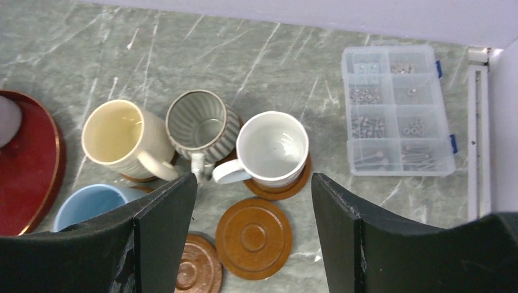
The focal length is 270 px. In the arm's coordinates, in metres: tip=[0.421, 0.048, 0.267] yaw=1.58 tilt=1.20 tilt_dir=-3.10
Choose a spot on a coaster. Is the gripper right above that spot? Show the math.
Coaster: at (254, 237)
Spot straight below the gripper: (276, 213)
Offset right in the image ≈ -0.032 m
Offset up in the image ≈ -0.034 m
Image right, in the arm's axes = (cos(yaw), sin(yaw)) = (cos(1.58), sin(1.58)) = (-0.009, 1.000)
Image up, in the arm's axes = (-sin(yaw), cos(yaw)) = (-1.000, -0.009)
Move = offset right × image right + offset up × image up = -0.032 × (-0.009, 1.000) + (-0.034) × (-1.000, -0.009) = (0.034, -0.032) m
Target = tip + move = (0.421, 0.048) + (0.034, -0.032) = (0.455, 0.016) m
Distance to move = √(0.034² + (-0.032)²) = 0.047 m
Lined up (within 0.02 m)? 0.047 ≥ 0.02, so no
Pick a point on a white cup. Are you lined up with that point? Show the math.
White cup: at (124, 140)
Spot straight below the gripper: (276, 213)
Offset right in the image ≈ -0.233 m
Offset up in the image ≈ 0.108 m
Image right, in the arm's axes = (cos(yaw), sin(yaw)) = (cos(1.58), sin(1.58)) = (-0.009, 1.000)
Image up, in the arm's axes = (-sin(yaw), cos(yaw)) = (-1.000, -0.009)
Move = offset right × image right + offset up × image up = -0.233 × (-0.009, 1.000) + 0.108 × (-1.000, -0.009) = (-0.106, -0.234) m
Target = tip + move = (0.421, 0.048) + (-0.106, -0.234) = (0.315, -0.186) m
Distance to move = √((-0.106)² + (-0.234)²) = 0.257 m
Lined up (within 0.02 m)? 0.257 ≥ 0.02, so no
